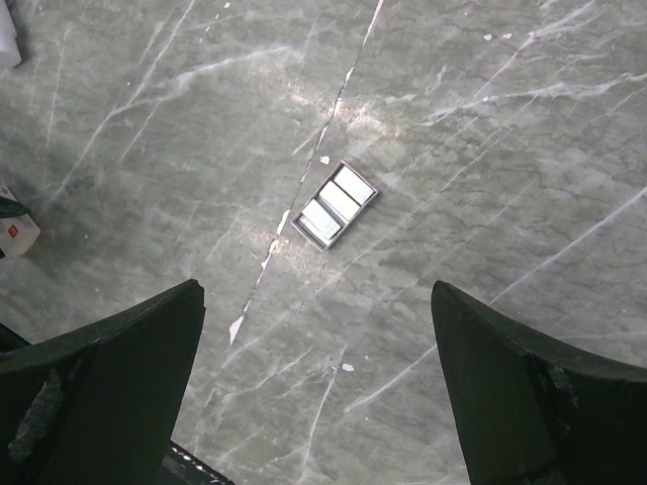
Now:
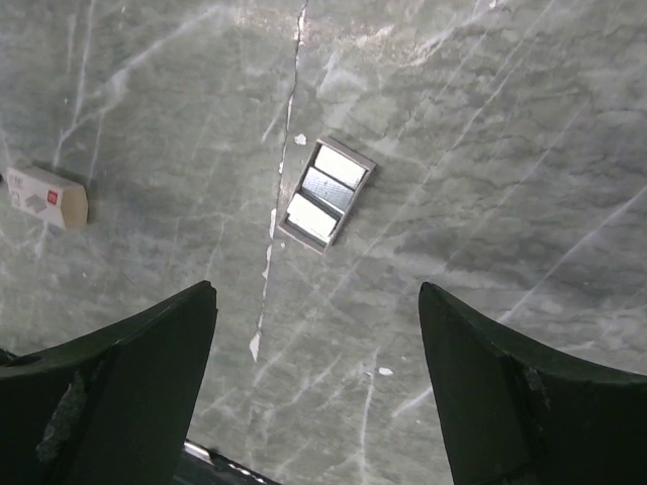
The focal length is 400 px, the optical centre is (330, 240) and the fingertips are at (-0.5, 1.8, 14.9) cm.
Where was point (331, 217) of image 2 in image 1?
[337, 223]
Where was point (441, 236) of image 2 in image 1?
[418, 257]
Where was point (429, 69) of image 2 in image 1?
[434, 130]
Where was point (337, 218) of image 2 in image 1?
[340, 225]
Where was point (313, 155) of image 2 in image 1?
[335, 171]
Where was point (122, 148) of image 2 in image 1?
[167, 133]
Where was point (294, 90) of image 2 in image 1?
[330, 122]
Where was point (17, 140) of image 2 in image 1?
[67, 105]
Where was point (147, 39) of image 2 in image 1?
[219, 55]
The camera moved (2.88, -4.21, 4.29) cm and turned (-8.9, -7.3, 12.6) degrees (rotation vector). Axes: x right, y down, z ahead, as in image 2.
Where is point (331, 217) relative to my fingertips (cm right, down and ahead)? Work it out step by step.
Same point in image 1: (337, 223)
Lens distortion: small
Without the rotation = (337, 223) rotated by (8.9, 7.3, -12.6) degrees = (378, 153)
Disparity in y = 153 − 217 = -64 px
Pixels from centre = 153 − 240 = -87 px
Depth = (focal length × move down − pixels from centre × move ahead) ÷ disparity = (400 × (-4.21) − (-87) × 4.29) ÷ (-64) = (-1684 − (-373.23)) ÷ (-64) = -1310.77 ÷ (-64) = 20.5 cm
Right of the camera = (x − centre x) × depth ÷ focal length = (331 − 330) × 20.5 ÷ 400 = 0.1 cm
Down from the camera = (y − centre y) × depth ÷ focal length = (217 − 240) × 20.5 ÷ 400 = -1.2 cm
From the fingertips = (right, down, depth) − fingertips = (0.1, -1.2, 20.5) − (-0.5, 1.8, 14.9) = (0.6, -3.0, 5.6) cm
Between the fingers? no
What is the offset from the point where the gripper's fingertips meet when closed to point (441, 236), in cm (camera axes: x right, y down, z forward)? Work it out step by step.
Same point in image 1: (418, 257)
Lens distortion: small
Without the rotation = (418, 257) rotated by (8.9, 7.3, -12.6) degrees = (469, 168)
Disparity in y = 168 − 236 = -68 px
Pixels from centre = 168 − 240 = -72 px
Depth = (focal length × move down − pixels from centre × move ahead) ÷ disparity = (400 × (-4.21) − (-72) × 4.29) ÷ (-68) = (-1684 − (-308.88)) ÷ (-68) = -1375.12 ÷ (-68) = 20.2 cm
Right of the camera = (x − centre x) × depth ÷ focal length = (441 − 330) × 20.2 ÷ 400 = 5.6 cm
Down from the camera = (y − centre y) × depth ÷ focal length = (236 − 240) × 20.2 ÷ 400 = -0.2 cm
From the fingertips = (right, down, depth) − fingertips = (5.6, -0.2, 20.2) − (-0.5, 1.8, 14.9) = (6.1, -2.0, 5.3) cm
Between the fingers? no
